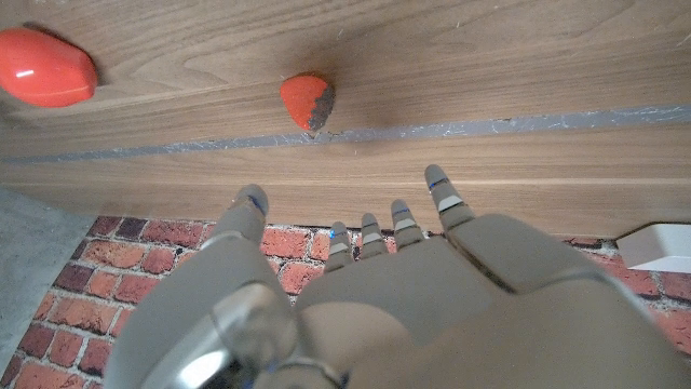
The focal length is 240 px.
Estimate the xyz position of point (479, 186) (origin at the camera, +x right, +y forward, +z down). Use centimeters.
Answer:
(18.6, 31.9, -1.7)

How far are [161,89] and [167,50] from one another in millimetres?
55

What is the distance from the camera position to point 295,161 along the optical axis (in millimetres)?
328

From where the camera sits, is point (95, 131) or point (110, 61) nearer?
point (110, 61)

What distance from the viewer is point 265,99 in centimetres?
24.3

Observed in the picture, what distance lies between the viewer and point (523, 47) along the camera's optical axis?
0.556 ft

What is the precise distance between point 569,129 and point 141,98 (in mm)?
436

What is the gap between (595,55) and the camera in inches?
6.59

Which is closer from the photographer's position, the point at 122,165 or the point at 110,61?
the point at 110,61

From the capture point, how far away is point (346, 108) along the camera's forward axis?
0.239 meters

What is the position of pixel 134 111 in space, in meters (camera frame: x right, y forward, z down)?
(-0.246, 0.287, -0.098)

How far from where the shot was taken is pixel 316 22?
0.174 meters

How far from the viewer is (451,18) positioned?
0.161m

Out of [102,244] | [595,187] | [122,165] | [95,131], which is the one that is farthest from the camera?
[102,244]

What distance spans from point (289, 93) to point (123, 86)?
0.193 m

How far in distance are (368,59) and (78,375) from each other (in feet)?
2.711

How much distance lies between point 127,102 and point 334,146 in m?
0.239

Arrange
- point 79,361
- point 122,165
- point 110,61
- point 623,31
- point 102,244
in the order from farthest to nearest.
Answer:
point 102,244, point 79,361, point 122,165, point 110,61, point 623,31

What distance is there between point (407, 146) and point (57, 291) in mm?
944

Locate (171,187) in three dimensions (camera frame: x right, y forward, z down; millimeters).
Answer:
(-324, 461, -23)

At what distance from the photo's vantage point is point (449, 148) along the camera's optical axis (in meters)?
0.266

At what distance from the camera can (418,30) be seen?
17.0cm

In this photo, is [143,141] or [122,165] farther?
[122,165]
